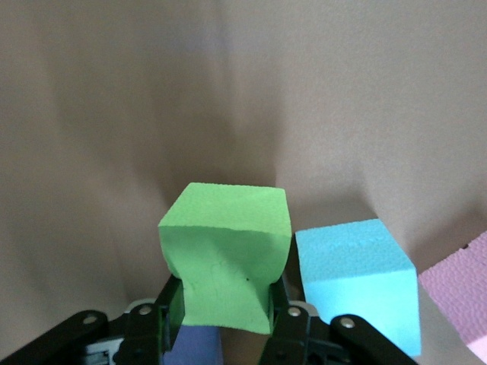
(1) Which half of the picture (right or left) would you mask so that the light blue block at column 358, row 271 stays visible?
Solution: left
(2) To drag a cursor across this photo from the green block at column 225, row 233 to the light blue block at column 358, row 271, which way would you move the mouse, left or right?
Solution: right
